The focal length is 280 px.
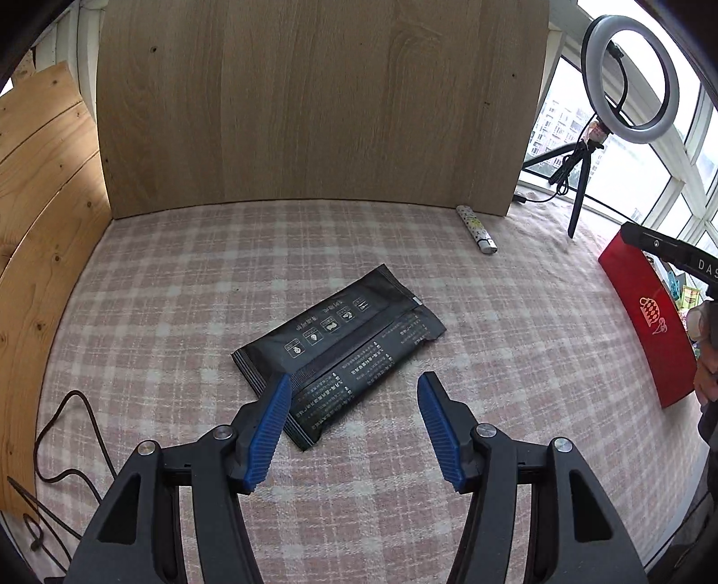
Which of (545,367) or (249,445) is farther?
(545,367)

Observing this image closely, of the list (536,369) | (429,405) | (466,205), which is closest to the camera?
(429,405)

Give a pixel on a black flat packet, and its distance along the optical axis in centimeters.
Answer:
[341, 349], 18.2 centimeters

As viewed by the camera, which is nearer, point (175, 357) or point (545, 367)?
point (175, 357)

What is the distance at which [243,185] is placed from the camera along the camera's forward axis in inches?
10.60

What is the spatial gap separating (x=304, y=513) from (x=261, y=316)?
143mm

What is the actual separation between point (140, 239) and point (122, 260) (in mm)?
34

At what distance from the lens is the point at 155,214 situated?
257 mm

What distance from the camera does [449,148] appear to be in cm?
27.3

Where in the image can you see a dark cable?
[36, 450]

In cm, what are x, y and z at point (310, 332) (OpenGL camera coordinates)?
(-3.0, -1.9, -18.6)

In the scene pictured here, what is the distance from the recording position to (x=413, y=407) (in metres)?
0.177

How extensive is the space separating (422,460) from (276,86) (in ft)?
1.120

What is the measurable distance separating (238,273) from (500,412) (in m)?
0.242

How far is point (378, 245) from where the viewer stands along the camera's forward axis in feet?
0.873

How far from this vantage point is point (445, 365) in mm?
199

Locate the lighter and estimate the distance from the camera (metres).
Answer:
(477, 231), 0.295 metres

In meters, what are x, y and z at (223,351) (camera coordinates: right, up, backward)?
(-0.094, -0.033, -0.181)

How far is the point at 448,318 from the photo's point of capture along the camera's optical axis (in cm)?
22.5

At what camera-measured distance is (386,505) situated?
135 millimetres
